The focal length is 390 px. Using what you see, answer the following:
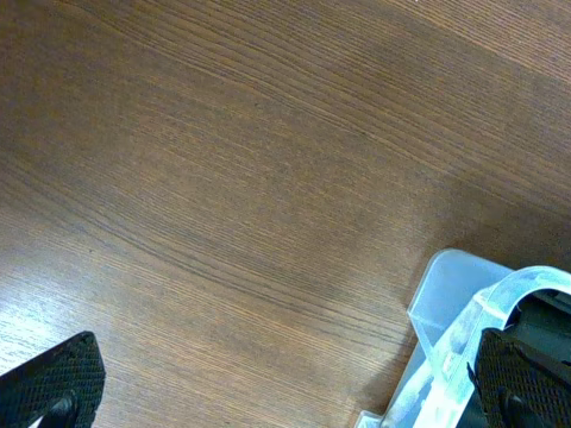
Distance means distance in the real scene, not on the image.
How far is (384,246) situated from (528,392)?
259mm

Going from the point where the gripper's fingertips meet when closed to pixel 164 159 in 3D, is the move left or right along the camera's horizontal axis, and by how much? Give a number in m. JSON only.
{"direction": "left", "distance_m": 0.101}

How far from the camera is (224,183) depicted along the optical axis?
326mm

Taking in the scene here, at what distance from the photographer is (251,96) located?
315 millimetres

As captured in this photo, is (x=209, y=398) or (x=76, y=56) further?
(x=209, y=398)

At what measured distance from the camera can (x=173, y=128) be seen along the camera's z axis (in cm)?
32.0

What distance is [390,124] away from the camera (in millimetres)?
316

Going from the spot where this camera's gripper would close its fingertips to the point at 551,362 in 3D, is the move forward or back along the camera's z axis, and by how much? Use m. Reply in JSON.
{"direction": "back", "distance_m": 0.022}

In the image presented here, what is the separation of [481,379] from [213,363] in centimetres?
29.6

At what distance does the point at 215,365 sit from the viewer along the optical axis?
1.149 feet

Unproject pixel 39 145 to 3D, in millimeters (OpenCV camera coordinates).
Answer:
(-206, -57, 325)

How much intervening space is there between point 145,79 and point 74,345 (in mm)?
277

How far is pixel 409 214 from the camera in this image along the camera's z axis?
0.326 metres

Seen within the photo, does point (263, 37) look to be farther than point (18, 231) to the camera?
No

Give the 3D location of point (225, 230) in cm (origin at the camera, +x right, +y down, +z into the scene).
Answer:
(-5.1, 1.4, 33.2)

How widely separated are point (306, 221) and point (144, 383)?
0.692 feet

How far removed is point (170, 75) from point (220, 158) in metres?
0.078

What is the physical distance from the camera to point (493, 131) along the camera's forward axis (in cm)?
31.5

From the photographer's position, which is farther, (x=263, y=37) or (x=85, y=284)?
(x=85, y=284)

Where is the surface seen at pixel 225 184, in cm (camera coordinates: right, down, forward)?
(-5.0, -2.4, 32.6)

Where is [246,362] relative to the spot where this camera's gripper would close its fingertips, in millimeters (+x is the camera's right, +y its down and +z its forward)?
(-36, 100, 254)

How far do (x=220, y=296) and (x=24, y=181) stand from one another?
7.62 inches

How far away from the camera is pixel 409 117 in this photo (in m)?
0.315

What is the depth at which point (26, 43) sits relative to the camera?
313mm

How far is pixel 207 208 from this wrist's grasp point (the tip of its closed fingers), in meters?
0.247
